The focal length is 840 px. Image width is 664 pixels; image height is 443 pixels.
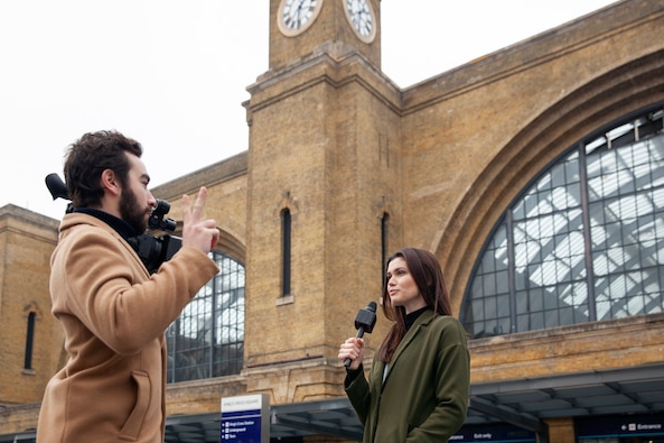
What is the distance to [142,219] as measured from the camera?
2.36 metres

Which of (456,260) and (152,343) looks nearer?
(152,343)

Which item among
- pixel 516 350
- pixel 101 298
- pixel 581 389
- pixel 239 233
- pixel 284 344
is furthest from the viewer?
pixel 239 233

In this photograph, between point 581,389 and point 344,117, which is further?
point 344,117

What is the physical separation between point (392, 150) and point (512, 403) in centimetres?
888

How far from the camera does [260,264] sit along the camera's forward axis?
72.4 feet

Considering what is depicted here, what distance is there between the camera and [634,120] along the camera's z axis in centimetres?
2059

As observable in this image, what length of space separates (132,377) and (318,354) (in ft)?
59.1

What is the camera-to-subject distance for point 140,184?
2350 mm

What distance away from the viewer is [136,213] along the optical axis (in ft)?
7.70

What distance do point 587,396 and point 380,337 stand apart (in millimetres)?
7282

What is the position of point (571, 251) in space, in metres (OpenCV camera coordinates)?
(5.85, 0.74, 20.48)

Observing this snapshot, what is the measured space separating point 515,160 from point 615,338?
21.6 feet

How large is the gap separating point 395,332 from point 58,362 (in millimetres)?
32176

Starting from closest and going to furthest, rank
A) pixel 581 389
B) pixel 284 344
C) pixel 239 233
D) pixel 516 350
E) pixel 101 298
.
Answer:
1. pixel 101 298
2. pixel 581 389
3. pixel 516 350
4. pixel 284 344
5. pixel 239 233

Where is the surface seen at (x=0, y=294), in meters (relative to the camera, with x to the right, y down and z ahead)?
(-12.58, 2.76, 31.79)

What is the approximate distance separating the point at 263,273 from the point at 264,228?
1215 mm

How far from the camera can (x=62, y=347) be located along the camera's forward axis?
33.3 meters

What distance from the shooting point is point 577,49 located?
813 inches

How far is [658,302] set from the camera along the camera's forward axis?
18828mm

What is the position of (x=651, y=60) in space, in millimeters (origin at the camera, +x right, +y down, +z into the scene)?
(7483, -3781, 19717)

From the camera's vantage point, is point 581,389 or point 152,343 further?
point 581,389

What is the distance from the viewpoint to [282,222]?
2201 cm
